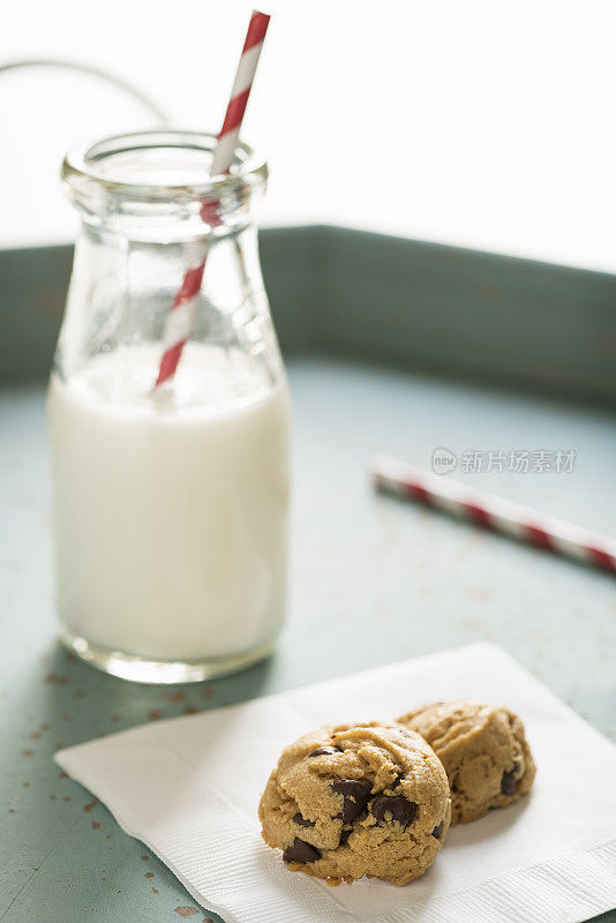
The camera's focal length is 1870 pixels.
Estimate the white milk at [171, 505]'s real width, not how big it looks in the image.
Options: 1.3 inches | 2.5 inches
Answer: 2.5 inches
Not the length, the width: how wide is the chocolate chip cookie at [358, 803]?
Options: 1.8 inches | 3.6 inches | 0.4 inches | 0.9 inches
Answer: 1.8 inches
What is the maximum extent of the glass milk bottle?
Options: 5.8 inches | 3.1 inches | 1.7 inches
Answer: 5.8 inches
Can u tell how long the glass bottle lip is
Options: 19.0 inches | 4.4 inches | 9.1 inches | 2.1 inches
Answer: 2.1 inches
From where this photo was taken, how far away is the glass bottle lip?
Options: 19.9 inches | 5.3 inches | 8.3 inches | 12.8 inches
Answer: 19.9 inches
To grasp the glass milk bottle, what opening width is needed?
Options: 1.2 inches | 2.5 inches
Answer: 2.5 inches
